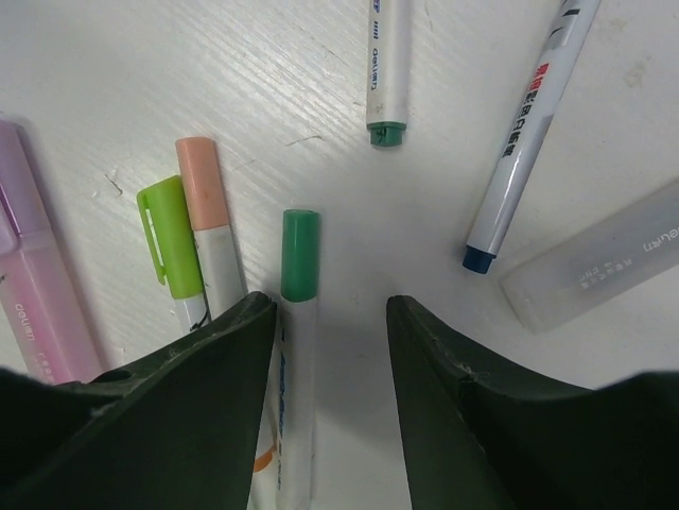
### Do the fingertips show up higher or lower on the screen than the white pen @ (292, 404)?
Higher

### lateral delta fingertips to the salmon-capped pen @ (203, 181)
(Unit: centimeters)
Left: 4.2 centimeters

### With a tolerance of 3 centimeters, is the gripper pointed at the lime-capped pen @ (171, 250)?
No

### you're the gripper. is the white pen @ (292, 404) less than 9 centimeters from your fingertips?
Yes

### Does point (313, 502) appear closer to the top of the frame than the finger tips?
No

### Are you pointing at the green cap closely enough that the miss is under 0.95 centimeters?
No

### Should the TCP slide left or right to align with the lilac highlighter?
Left

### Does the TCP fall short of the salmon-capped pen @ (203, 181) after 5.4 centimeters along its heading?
No

